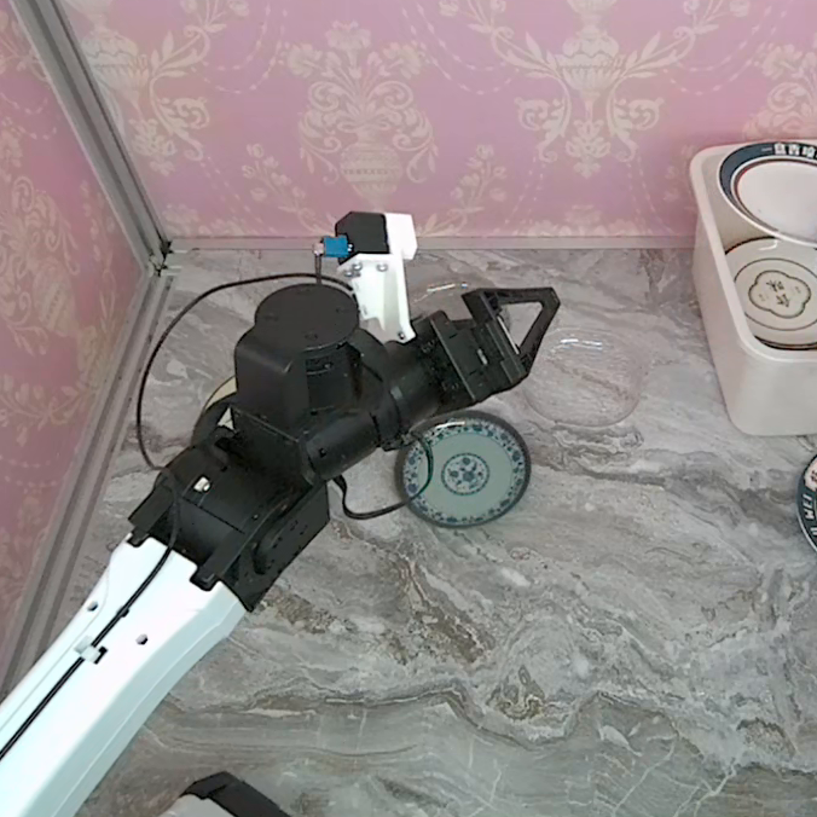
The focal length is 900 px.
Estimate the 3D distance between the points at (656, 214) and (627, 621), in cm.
56.9
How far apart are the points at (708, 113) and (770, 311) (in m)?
0.258
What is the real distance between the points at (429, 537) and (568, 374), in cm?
26.7
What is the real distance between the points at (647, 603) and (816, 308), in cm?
43.7
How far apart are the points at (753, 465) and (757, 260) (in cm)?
29.1
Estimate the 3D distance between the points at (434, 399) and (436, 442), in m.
0.452
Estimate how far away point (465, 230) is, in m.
1.258
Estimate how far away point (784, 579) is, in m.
0.933
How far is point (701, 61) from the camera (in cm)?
104.9
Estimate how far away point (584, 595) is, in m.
0.922
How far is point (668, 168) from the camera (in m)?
1.178
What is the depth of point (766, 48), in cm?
104.3
